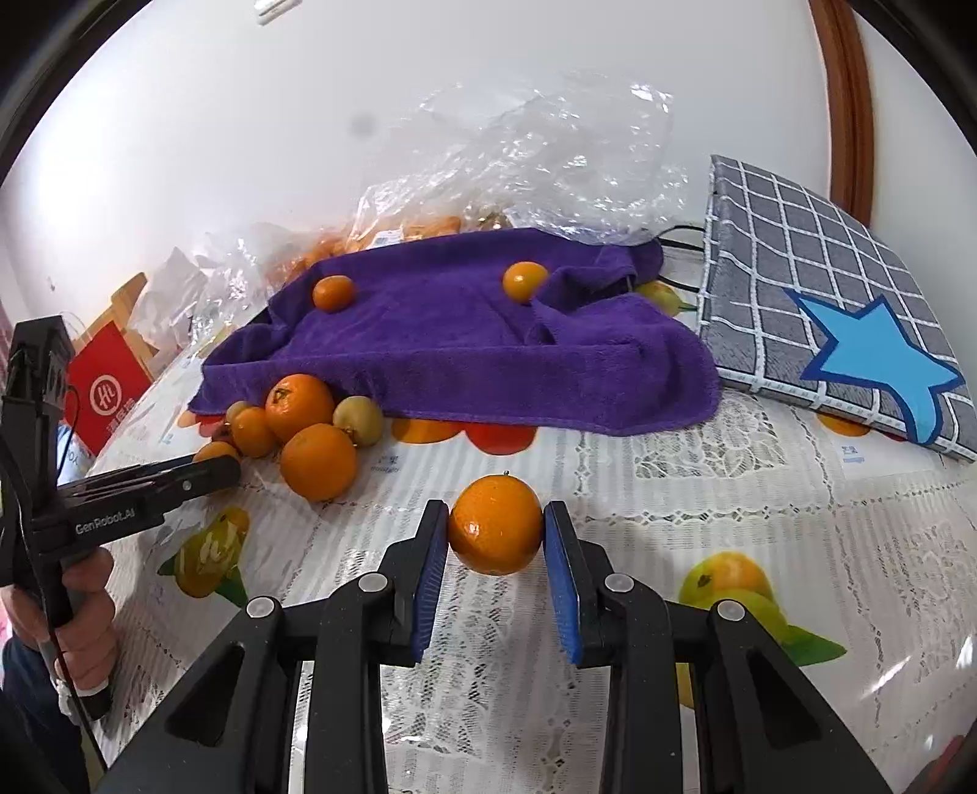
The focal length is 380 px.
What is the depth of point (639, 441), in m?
0.17
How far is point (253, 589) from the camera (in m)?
0.14
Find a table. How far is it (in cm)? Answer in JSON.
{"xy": [794, 489], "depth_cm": 12.8}
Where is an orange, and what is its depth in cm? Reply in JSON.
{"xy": [495, 526], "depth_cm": 10.4}
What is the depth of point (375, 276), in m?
0.37
